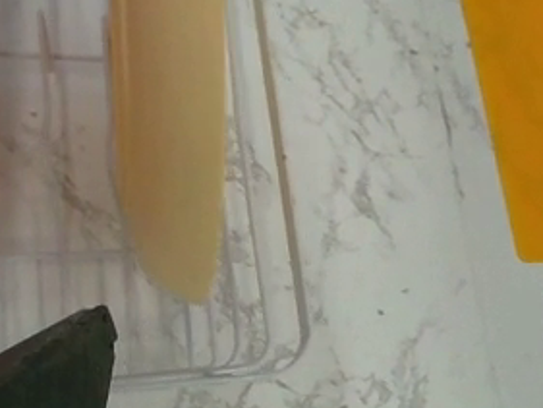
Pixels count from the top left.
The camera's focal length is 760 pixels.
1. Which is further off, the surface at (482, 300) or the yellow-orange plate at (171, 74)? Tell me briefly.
The surface at (482, 300), by depth.
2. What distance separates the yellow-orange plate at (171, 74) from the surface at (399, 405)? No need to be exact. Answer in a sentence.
My estimate is 10 inches.
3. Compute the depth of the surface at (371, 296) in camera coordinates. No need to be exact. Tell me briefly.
Estimated at 18 inches.
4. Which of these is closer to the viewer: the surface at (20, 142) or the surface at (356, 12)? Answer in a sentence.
The closer one is the surface at (20, 142).
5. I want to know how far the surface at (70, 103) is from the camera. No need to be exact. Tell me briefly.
17 inches.
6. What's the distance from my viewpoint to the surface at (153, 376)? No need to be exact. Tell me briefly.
15 inches, roughly.
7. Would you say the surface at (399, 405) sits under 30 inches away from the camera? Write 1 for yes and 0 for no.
1
